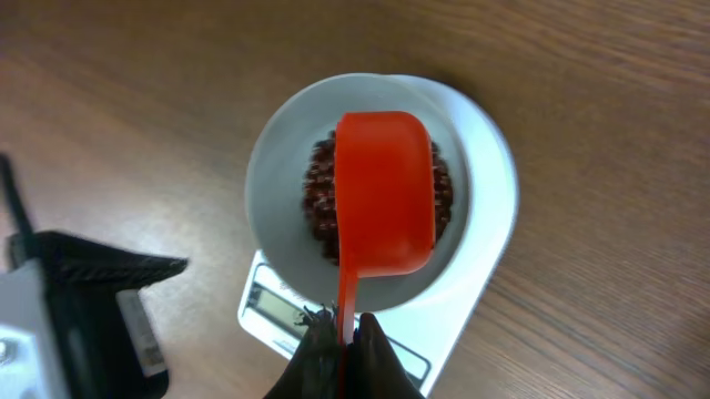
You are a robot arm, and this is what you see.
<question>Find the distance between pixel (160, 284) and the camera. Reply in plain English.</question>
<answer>The depth is 33.7cm.</answer>
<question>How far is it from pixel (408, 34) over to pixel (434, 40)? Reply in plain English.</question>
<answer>Straight line: 1.9cm.</answer>
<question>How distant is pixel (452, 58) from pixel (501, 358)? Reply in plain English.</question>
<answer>Best guess: 20.3cm.</answer>
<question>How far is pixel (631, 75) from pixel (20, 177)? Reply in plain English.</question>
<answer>About 58.5cm.</answer>
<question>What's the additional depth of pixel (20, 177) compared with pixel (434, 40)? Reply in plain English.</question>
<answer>Pixel (20, 177) is 16.4cm farther back.</answer>
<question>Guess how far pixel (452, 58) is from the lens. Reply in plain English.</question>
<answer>That's 24.4cm.</answer>
